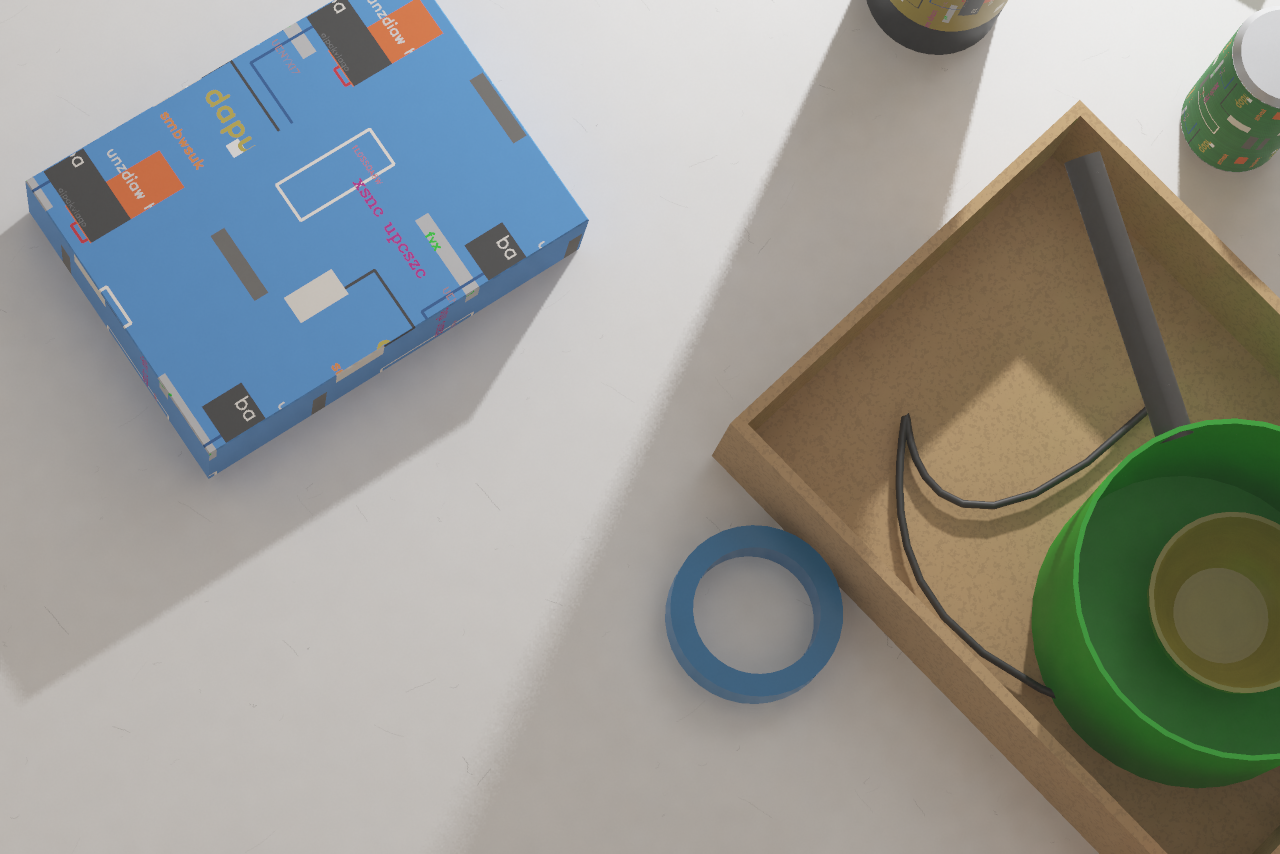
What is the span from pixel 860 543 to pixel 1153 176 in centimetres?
29.5

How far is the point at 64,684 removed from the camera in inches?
79.89

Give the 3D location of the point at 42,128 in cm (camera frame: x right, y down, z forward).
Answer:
(-35.9, -17.9, 211.5)

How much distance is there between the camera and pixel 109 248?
6.697 ft

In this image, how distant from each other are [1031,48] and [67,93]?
59.9cm

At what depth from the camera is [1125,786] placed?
2.090 metres

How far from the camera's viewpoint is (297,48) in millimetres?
2088

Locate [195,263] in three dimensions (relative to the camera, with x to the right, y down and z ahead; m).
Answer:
(-0.258, -0.095, 2.045)

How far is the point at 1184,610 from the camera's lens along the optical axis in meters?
2.114

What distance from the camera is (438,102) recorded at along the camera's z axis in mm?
2090

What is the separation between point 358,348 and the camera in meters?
2.044

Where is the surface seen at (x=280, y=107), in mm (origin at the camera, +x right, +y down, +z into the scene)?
(-212, -189, 2077)

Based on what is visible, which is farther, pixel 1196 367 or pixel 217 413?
pixel 1196 367

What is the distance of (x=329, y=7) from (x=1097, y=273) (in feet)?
1.635

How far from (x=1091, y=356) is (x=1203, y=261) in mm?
90

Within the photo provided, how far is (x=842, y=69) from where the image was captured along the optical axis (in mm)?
2190

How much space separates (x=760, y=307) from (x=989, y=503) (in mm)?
183

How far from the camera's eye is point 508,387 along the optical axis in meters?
2.109

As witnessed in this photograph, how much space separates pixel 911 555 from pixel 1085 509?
0.412 ft
